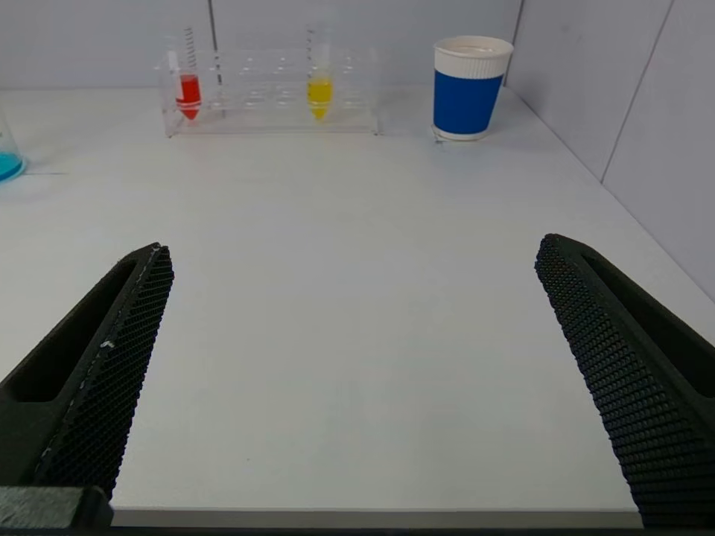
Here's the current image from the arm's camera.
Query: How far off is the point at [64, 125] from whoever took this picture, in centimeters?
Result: About 54.1 cm
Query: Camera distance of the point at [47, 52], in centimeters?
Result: About 62.5 cm
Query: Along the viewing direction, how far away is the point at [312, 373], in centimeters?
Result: About 26.2 cm
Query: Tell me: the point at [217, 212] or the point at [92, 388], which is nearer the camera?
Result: The point at [92, 388]
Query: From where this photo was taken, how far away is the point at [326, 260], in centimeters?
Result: About 34.6 cm
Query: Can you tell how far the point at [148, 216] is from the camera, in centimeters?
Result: About 38.6 cm
